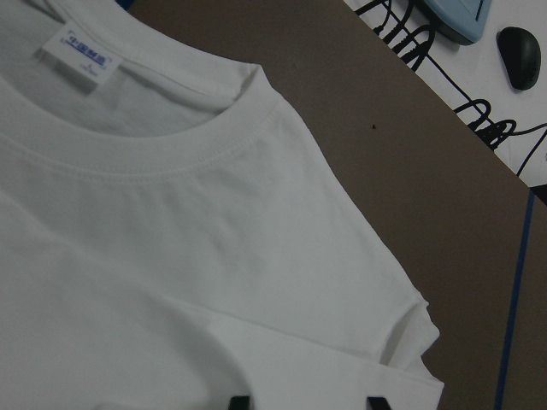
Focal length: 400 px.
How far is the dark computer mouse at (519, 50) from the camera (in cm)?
65.2
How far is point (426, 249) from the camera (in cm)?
31.8
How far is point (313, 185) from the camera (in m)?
0.27
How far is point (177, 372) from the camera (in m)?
0.20
